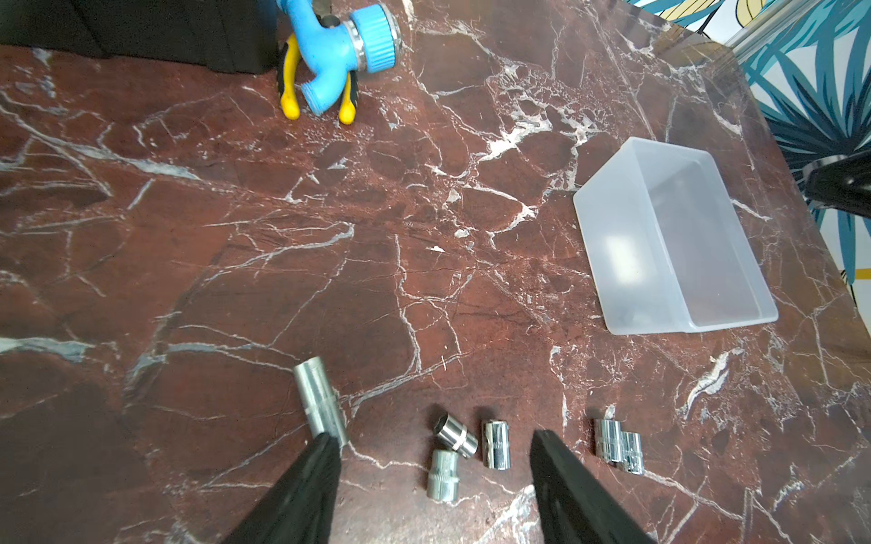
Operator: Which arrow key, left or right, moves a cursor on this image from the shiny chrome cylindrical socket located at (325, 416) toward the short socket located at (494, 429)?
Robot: right
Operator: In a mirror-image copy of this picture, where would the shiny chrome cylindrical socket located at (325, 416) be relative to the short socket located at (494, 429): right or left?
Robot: right
